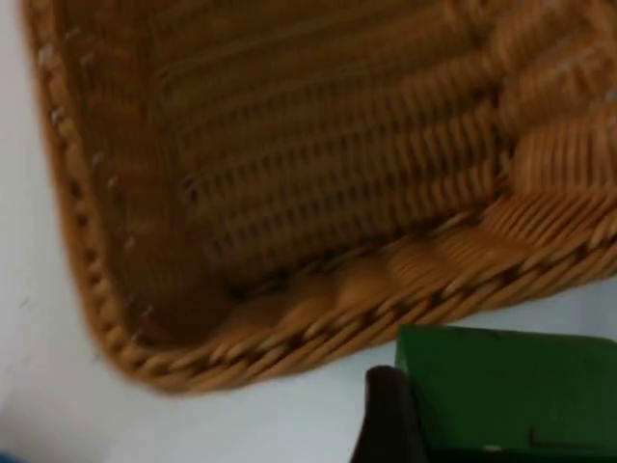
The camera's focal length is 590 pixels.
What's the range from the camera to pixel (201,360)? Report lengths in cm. approximately 18.2 cm
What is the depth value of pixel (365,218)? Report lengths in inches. approximately 9.5 in
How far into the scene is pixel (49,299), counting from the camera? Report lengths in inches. approximately 10.0 in
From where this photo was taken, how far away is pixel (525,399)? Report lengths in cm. approximately 9.9 cm
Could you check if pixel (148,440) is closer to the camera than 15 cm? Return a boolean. false
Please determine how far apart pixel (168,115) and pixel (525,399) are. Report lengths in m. approximately 0.195 m
